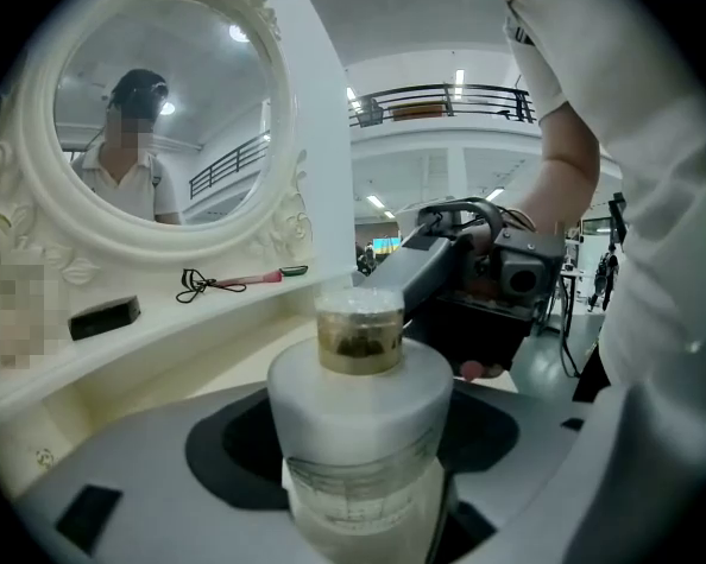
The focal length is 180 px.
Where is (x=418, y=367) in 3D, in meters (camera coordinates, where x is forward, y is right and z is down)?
(0.083, 0.034, 0.044)

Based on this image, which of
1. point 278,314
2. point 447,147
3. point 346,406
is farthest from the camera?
point 447,147

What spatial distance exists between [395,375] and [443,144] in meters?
3.13

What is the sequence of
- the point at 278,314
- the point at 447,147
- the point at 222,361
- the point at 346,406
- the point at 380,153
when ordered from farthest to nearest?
the point at 380,153 > the point at 447,147 > the point at 278,314 > the point at 222,361 > the point at 346,406

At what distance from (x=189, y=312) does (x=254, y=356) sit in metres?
0.11

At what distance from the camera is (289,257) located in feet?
1.32

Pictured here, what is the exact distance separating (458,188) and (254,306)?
9.102 feet

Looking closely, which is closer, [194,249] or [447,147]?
[194,249]

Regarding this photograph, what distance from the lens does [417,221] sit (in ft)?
0.46

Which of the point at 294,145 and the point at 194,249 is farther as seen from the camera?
the point at 294,145

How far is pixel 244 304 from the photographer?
178mm

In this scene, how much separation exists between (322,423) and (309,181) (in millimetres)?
551

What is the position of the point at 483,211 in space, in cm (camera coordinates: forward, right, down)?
(11.7, 10.1, -5.5)

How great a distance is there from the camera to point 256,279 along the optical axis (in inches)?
9.75

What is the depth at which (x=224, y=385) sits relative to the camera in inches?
5.86

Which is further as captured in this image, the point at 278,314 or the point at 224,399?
the point at 278,314

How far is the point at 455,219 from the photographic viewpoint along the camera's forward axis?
5.52 inches

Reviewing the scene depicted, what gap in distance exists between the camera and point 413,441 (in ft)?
0.20

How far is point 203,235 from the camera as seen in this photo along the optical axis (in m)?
0.20

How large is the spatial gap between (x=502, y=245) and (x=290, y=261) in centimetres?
39.3

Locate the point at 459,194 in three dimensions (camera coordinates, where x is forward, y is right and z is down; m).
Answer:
(2.112, 1.447, -1.217)

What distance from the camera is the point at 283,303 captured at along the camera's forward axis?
0.38m

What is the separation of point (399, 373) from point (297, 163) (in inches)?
19.65
